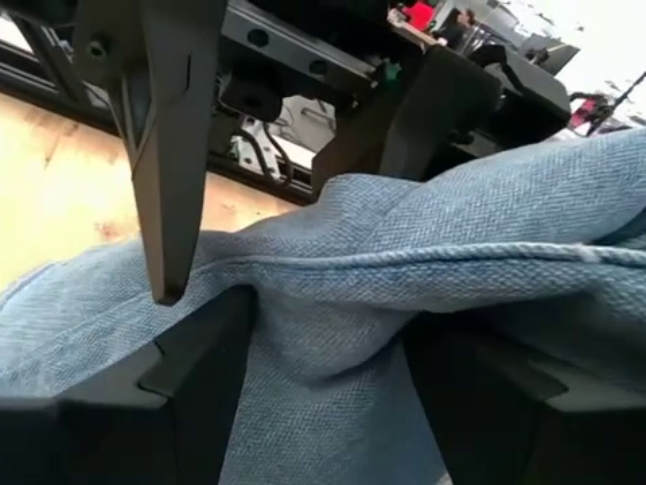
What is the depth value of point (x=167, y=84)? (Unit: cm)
Approx. 9.1 centimeters

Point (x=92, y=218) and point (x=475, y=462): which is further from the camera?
Point (x=92, y=218)

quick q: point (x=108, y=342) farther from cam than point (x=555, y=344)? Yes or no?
Yes

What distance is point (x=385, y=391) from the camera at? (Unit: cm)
Approx. 10.8 centimeters

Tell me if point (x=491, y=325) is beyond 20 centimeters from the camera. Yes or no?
No

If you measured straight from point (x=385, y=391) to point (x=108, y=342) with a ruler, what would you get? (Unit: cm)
Approx. 7.4 centimeters

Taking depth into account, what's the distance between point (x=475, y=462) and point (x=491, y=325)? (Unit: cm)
Approx. 2.5 centimeters

